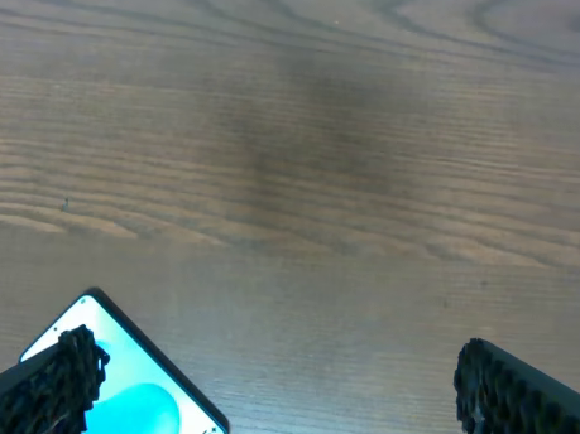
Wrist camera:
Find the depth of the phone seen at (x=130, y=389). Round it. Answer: 30 centimeters from the camera.
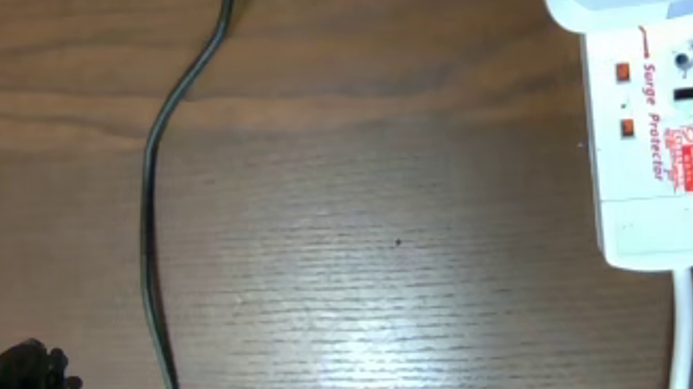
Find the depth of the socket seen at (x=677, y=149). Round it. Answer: 26 centimeters from the camera.
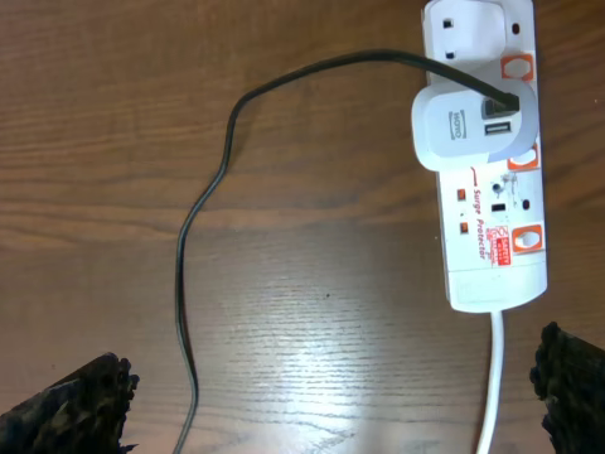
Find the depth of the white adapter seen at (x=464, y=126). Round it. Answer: 22 centimeters from the camera.
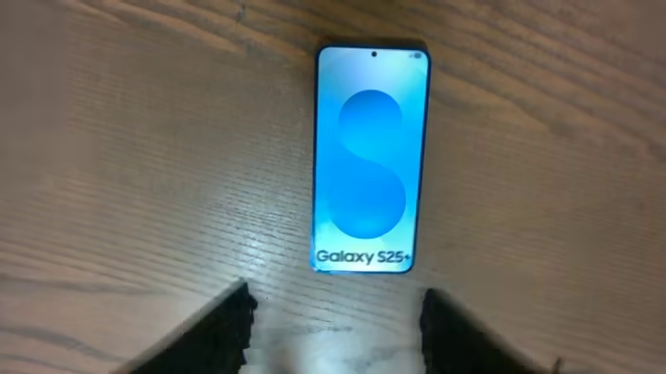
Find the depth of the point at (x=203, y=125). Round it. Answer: 23 centimeters from the camera.
